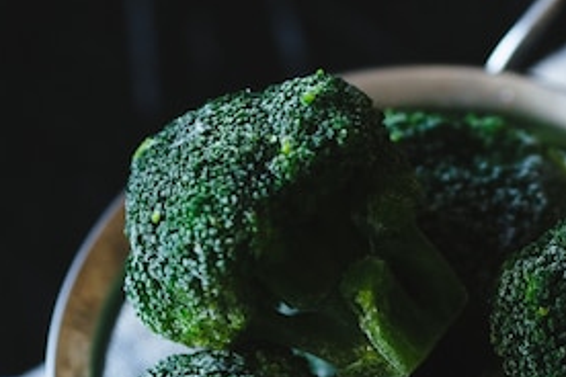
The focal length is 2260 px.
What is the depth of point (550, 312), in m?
0.438
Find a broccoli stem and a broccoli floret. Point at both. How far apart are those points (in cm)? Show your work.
Broccoli stem: pixel (361, 298), depth ~ 43.8 cm
Broccoli floret: pixel (286, 232), depth ~ 43.3 cm
Difference across the image ~ 1.9 cm
Depth difference = 43.8 - 43.3 = 0.5 cm
Distance = sqrt(difference across the image**2 + depth difference**2) = sqrt(1.9**2 + 0.5**2) = 2.0 cm
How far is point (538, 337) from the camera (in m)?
0.438
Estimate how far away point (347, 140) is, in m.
0.431
